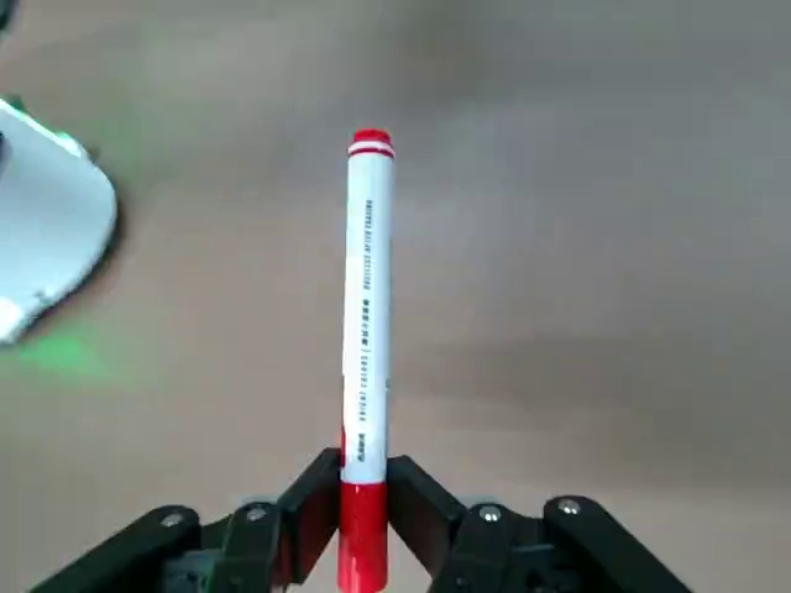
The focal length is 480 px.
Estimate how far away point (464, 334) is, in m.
0.29
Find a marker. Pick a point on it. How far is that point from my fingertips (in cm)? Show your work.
Where the fingertips would meet: pixel (370, 466), depth: about 15.6 cm
Marker: pixel (366, 299), depth: about 14.2 cm
Ahead = object depth - fingertip depth = 14.2 - 15.6 = -1.4 cm
Right of the fingertips: about -0.1 cm
Down from the fingertips: about -5.4 cm
Straight-line distance = sqrt(ahead^2 + right^2 + down^2) = sqrt((-1.4)^2 + (-0.1)^2 + (-5.4)^2) = 5.6 cm
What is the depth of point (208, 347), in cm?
33.6
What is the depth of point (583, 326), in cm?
28.0
